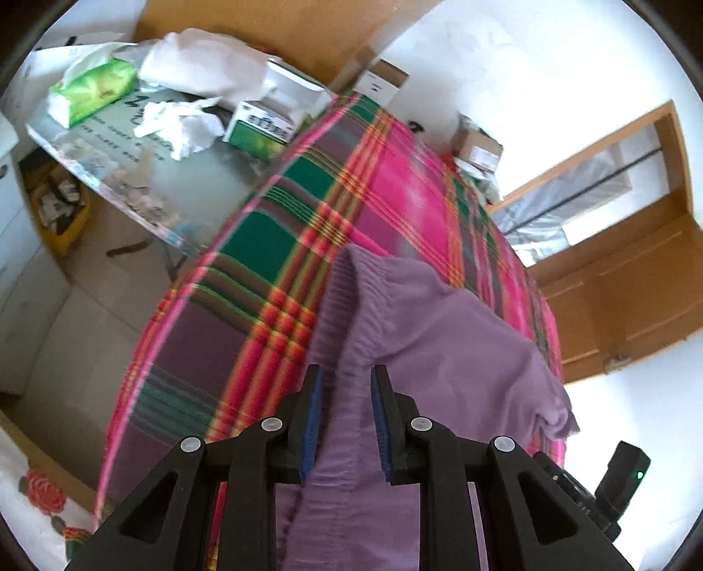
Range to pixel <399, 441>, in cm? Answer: 7.3
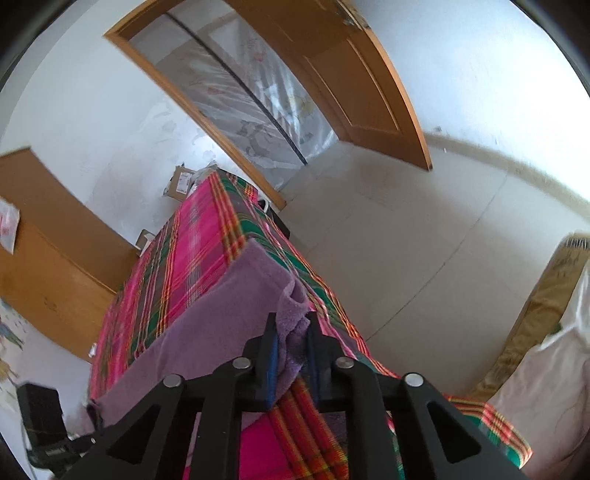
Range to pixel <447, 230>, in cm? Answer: 80.1
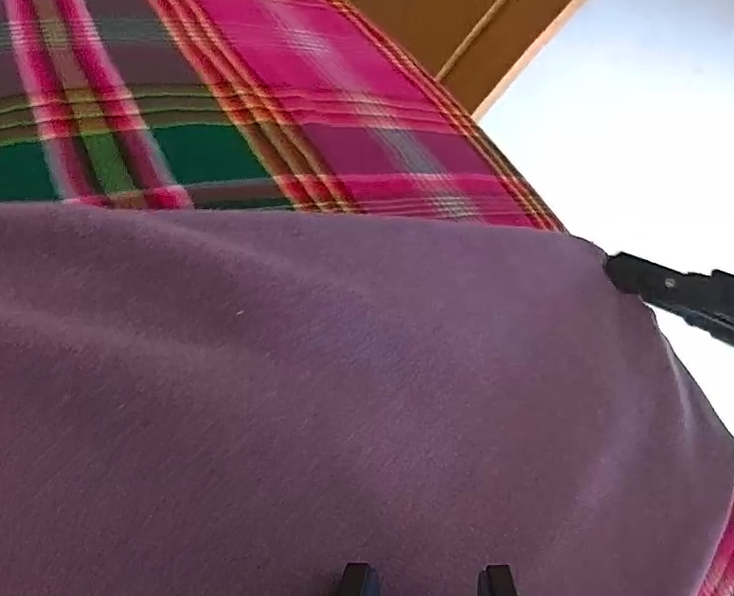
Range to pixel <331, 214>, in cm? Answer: 18.9
